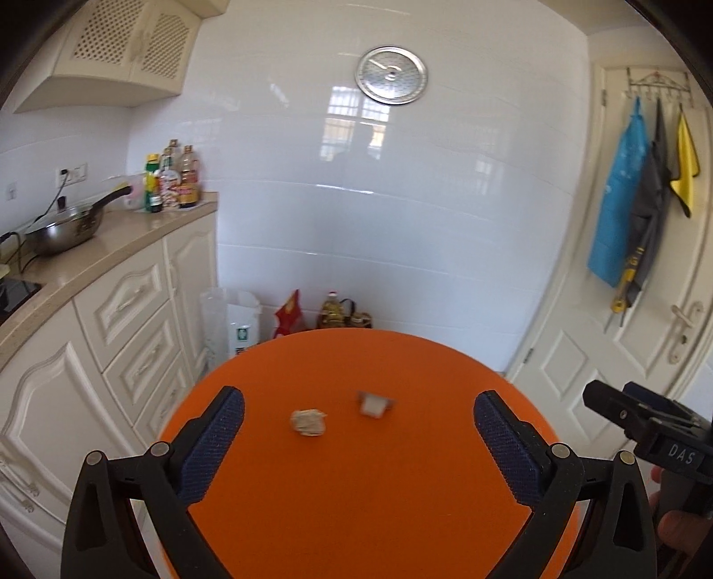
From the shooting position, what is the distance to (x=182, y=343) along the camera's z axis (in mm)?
748

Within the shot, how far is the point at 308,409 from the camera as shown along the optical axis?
38.3 centimetres

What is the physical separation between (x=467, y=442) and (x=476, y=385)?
14.9cm

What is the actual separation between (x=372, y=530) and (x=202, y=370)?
2.935 feet

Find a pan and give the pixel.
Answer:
(61, 227)

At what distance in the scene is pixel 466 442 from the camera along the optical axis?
35.6 centimetres

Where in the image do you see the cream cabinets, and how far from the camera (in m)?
[134,320], 0.504 m

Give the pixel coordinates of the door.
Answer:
(646,312)

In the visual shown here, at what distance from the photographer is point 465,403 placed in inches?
17.03

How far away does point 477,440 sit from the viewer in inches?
14.11

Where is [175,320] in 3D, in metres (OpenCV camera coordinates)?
(-0.544, 0.076, 0.701)

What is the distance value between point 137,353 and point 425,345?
27.77 inches

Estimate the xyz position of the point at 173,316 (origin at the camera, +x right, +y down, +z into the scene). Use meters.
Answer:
(-0.542, 0.061, 0.687)

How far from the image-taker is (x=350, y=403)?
0.412m

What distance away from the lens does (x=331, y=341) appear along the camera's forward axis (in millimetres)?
545

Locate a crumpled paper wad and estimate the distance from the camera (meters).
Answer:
(308,422), 0.350 meters

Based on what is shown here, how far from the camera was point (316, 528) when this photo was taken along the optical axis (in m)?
0.225

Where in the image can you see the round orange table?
(356,490)
